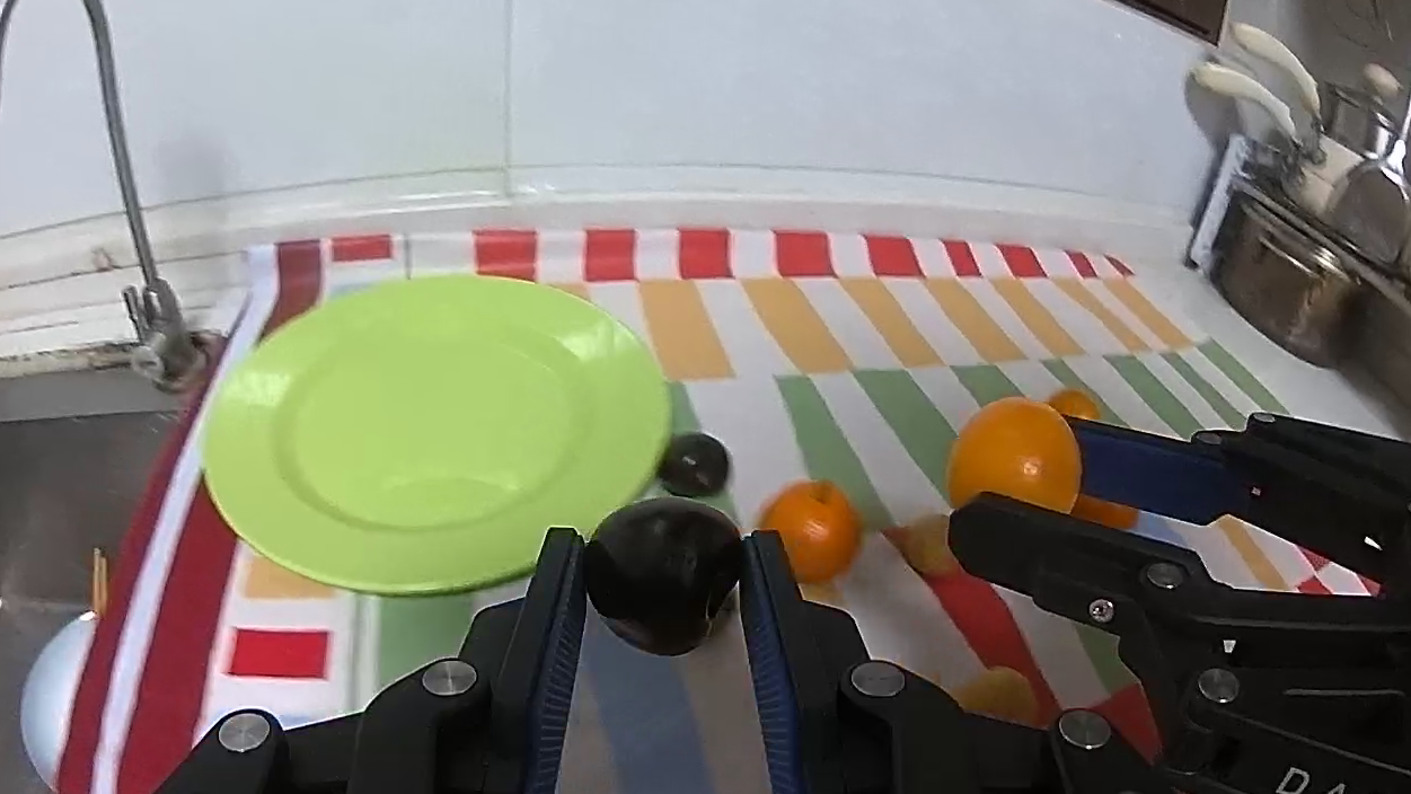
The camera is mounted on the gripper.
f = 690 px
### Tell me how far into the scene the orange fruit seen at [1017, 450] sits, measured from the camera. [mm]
137 mm

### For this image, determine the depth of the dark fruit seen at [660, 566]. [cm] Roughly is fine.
11 cm

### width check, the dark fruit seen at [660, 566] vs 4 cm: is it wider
no

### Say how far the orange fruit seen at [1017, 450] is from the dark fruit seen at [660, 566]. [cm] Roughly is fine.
8 cm

